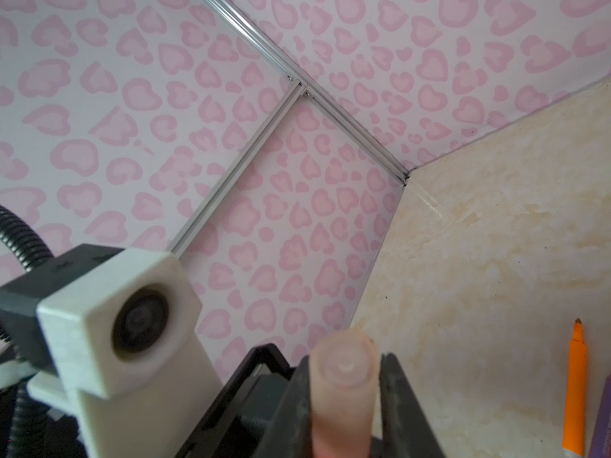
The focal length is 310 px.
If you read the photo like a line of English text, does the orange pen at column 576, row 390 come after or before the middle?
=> After
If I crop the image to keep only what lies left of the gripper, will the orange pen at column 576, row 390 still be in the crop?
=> No
